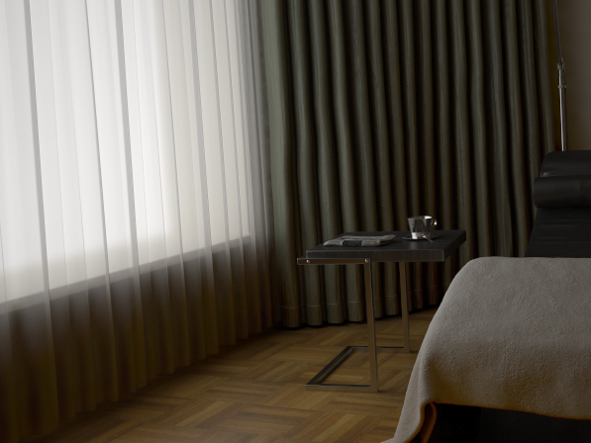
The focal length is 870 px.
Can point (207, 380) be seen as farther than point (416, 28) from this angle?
No

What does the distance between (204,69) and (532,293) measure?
1829mm

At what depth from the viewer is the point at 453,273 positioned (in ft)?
15.0

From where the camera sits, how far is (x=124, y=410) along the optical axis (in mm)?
3221

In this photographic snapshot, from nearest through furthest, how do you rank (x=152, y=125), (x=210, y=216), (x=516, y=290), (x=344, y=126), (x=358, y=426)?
1. (x=516, y=290)
2. (x=358, y=426)
3. (x=152, y=125)
4. (x=210, y=216)
5. (x=344, y=126)

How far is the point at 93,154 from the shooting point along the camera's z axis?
10.2 feet

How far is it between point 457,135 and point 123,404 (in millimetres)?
2149

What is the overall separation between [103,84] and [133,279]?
2.37 feet

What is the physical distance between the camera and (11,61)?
2.80m

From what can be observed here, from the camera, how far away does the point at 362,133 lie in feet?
13.7

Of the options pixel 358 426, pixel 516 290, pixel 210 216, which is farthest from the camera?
pixel 210 216

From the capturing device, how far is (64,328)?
9.91ft

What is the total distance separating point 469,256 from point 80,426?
2206 millimetres

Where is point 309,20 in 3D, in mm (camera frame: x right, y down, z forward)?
(65, -953, 4101)

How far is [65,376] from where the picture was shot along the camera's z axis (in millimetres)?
3035

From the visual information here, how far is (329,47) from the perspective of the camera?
415 cm

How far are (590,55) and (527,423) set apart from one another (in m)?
2.51

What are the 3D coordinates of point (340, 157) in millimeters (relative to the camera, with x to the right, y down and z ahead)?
(214, -307, 4178)

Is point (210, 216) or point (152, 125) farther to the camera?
point (210, 216)

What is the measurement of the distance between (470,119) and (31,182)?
2393mm

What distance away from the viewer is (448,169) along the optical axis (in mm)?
4415

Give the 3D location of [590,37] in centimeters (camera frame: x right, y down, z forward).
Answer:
(158, -99, 454)

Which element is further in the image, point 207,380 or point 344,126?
point 344,126
